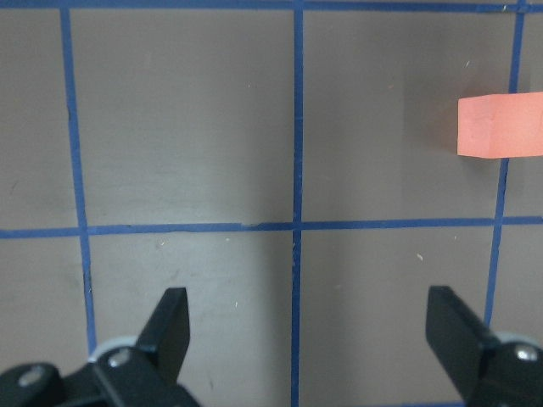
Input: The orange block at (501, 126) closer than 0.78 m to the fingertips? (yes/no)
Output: yes
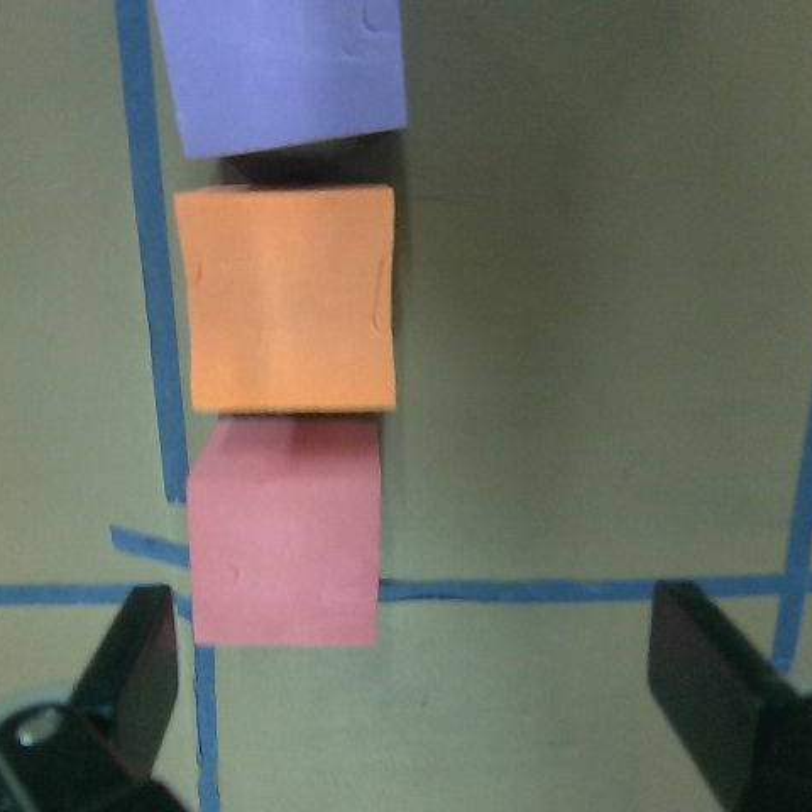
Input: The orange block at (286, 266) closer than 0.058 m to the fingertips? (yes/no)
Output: no
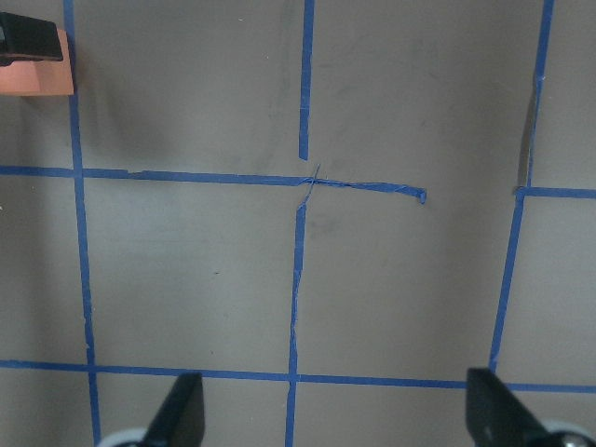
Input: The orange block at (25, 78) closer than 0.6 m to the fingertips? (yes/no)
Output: yes
